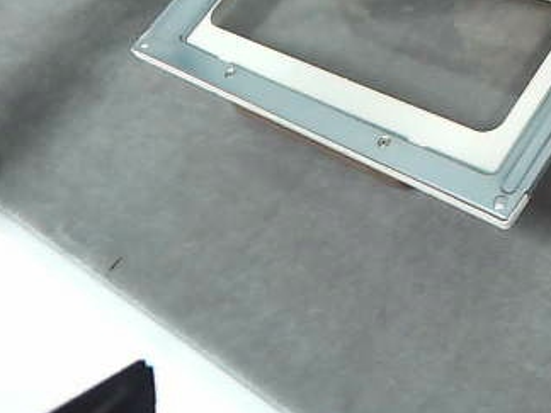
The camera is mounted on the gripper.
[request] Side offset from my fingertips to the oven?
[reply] Right 0.030 m
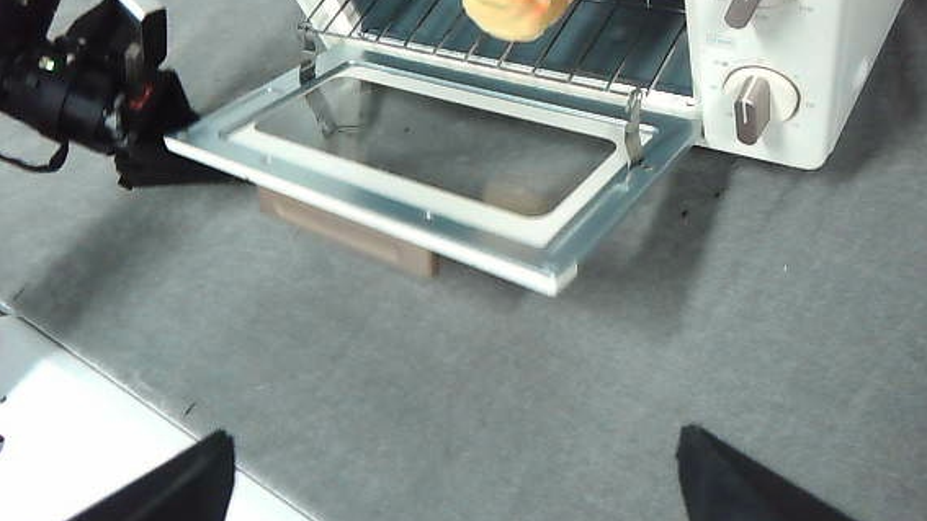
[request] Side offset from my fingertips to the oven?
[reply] Right 0.116 m
